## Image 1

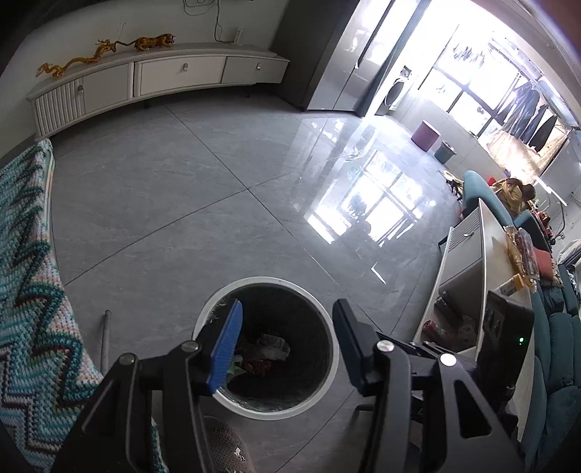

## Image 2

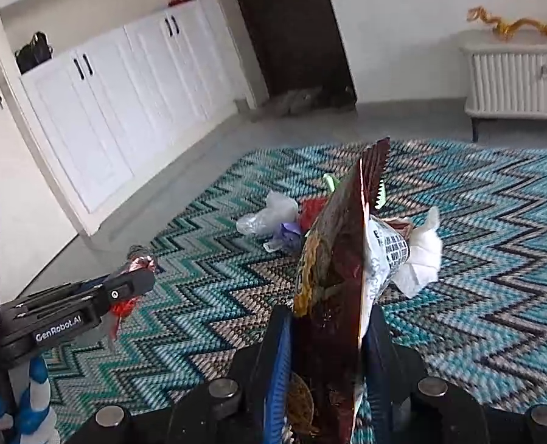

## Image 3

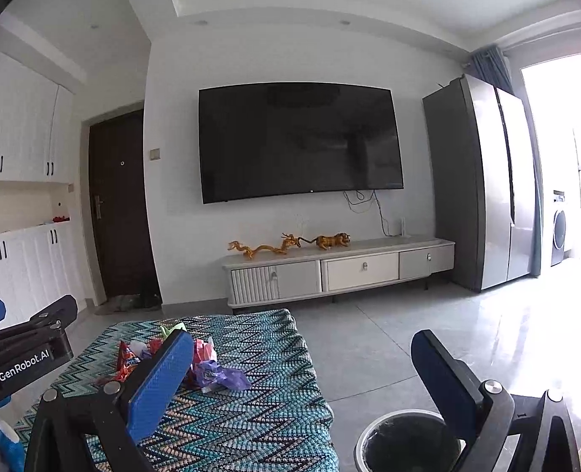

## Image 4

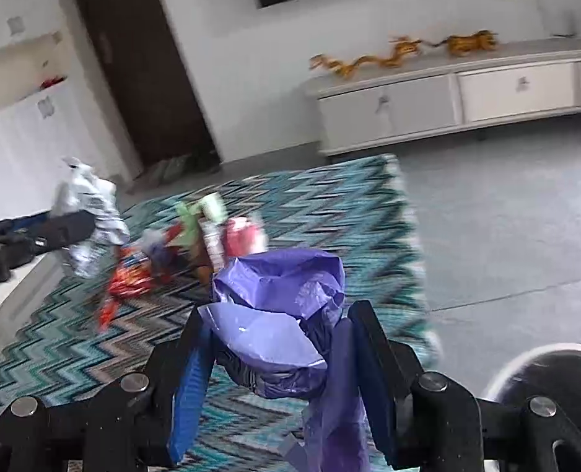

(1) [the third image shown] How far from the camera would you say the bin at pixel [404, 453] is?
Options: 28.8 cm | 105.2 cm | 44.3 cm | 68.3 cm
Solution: 44.3 cm
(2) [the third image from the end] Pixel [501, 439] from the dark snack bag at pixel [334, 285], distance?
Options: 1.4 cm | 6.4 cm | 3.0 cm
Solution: 6.4 cm
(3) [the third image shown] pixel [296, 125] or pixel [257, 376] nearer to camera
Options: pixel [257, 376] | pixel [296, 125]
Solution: pixel [257, 376]
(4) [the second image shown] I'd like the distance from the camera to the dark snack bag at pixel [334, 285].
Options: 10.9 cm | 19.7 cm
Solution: 10.9 cm
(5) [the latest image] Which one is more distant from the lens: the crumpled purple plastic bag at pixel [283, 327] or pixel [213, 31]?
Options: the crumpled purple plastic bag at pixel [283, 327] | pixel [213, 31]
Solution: pixel [213, 31]
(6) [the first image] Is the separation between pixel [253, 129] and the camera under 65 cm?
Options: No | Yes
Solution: No
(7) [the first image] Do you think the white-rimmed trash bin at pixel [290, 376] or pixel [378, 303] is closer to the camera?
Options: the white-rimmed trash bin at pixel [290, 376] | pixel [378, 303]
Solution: the white-rimmed trash bin at pixel [290, 376]
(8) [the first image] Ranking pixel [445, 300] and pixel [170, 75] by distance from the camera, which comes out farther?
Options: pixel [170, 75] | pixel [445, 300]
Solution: pixel [170, 75]
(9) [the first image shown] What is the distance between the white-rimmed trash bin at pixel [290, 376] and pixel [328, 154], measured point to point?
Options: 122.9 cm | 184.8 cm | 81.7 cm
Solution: 122.9 cm
